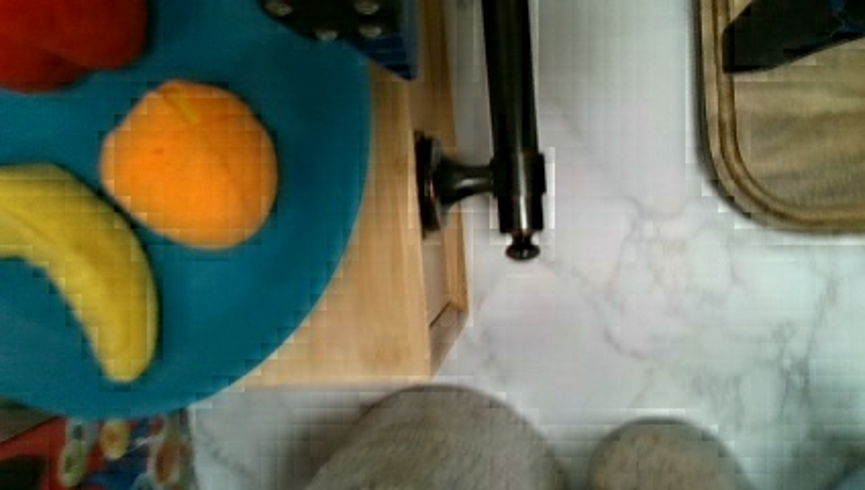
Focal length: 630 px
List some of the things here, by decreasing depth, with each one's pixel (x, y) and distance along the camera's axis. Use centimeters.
- beige round object: [645, 454]; 34.5 cm
- wooden cutting board: [786, 143]; 33.5 cm
- colorful printed package: [58, 454]; 29.7 cm
- blue plate: [223, 313]; 26.4 cm
- light wooden box: [396, 301]; 26.0 cm
- yellow banana: [49, 219]; 24.4 cm
- red fruit: [90, 33]; 22.1 cm
- red fruit: [23, 68]; 22.1 cm
- orange fruit: [192, 164]; 21.2 cm

